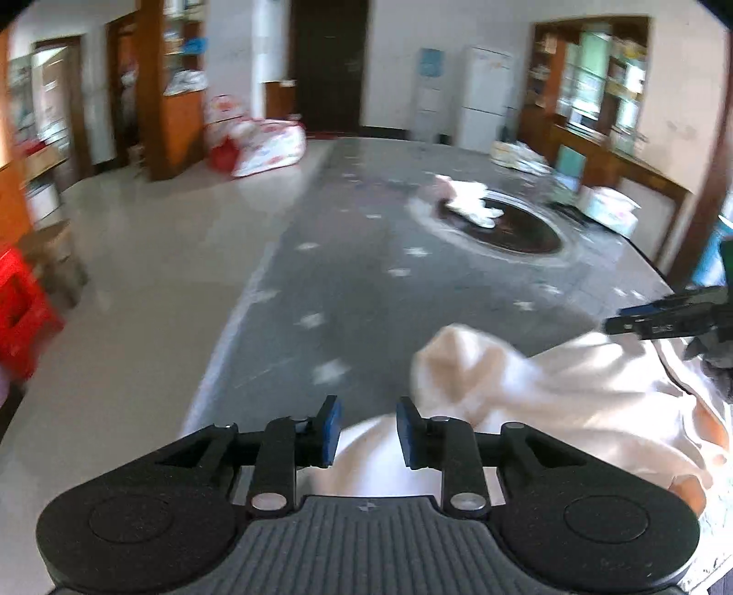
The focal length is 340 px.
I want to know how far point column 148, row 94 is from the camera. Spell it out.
two hundred two centimetres
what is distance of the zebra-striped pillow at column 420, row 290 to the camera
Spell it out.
not found
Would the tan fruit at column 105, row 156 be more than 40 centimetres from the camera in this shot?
tan fruit not found
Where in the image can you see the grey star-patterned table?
column 367, row 275
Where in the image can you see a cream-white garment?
column 550, row 394
